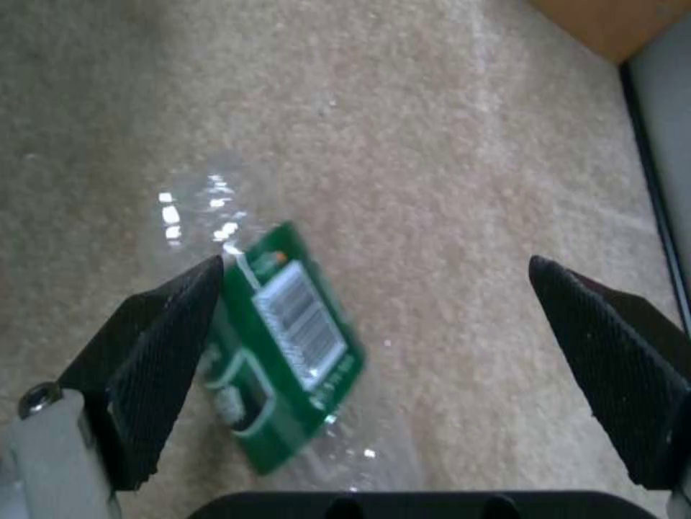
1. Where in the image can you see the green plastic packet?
(x=288, y=347)
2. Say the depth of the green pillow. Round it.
Green pillow not visible
